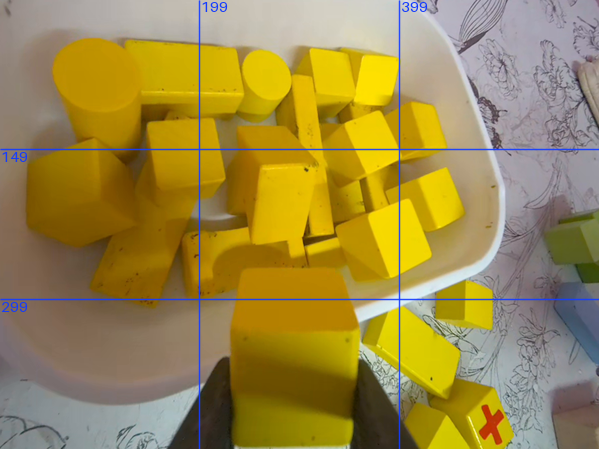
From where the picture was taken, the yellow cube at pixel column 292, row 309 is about 3.3 inches away.
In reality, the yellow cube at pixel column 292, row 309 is 1.1 inches wide.
